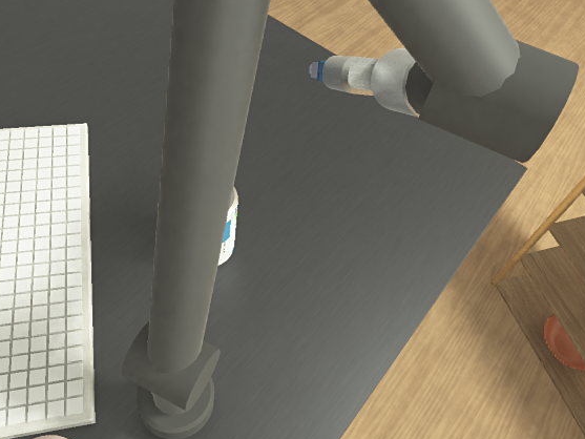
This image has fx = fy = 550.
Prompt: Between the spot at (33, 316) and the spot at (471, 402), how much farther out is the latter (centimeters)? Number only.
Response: 79.6

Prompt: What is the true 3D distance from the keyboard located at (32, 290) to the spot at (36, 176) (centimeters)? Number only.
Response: 17.4

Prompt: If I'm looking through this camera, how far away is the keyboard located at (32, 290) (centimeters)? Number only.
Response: 64.4

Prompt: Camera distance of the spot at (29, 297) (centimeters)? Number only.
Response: 63.6

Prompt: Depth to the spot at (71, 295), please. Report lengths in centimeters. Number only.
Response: 64.4

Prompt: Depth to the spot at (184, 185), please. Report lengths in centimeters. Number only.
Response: 33.0

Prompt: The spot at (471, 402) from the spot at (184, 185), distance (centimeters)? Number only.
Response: 130.6

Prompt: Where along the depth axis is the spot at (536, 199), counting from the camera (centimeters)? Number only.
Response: 186.0

